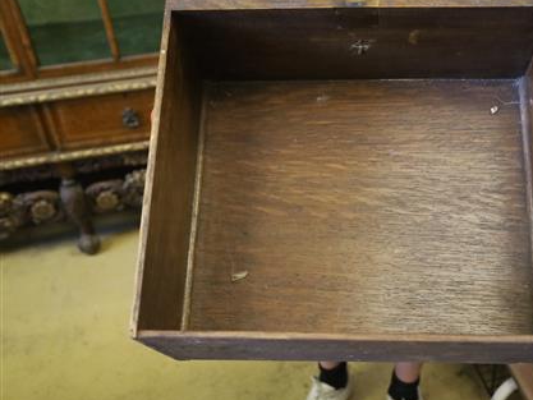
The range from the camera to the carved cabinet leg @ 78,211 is 251 centimetres.
